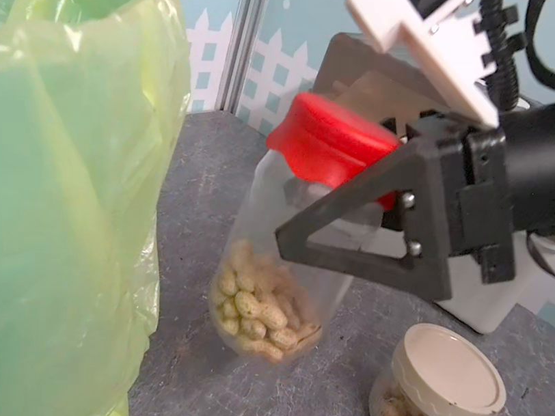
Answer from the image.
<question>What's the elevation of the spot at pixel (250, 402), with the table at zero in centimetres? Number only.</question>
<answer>0.0</answer>
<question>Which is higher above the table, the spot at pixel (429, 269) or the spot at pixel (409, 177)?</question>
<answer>spot at pixel (409, 177)</answer>
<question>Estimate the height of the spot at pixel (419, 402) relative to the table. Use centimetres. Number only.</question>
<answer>5.8</answer>
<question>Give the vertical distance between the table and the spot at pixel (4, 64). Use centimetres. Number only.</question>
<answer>26.0</answer>
